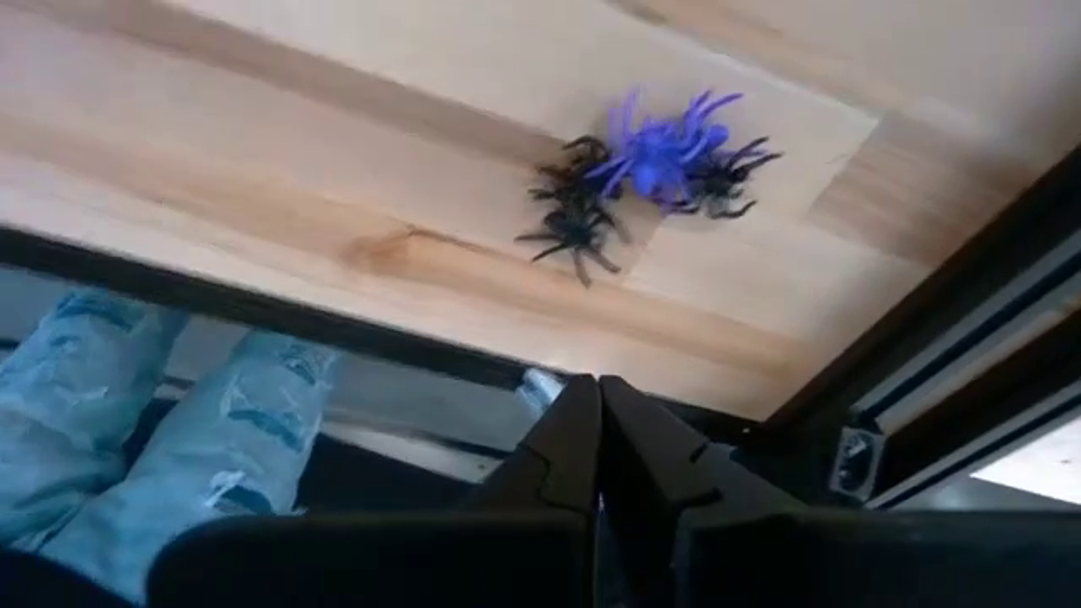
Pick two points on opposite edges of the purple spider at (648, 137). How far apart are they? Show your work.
True size ≈ 2.6 cm
Edge pixels: (611, 126), (706, 156)
Size in the image = √((706 − 611)² + (156 − 126)²) = 100 px
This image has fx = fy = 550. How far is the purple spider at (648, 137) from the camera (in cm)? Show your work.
Depth = focal length × true size / size in the image = 550 × 2.6 / 100 = 14.3 cm
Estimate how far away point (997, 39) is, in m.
0.121
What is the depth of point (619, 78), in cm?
13.3
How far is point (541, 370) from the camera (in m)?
0.217
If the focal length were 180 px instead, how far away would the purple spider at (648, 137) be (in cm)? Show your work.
Depth = focal length × true size / size in the image = 180 × 2.6 / 100 = 4.7 cm
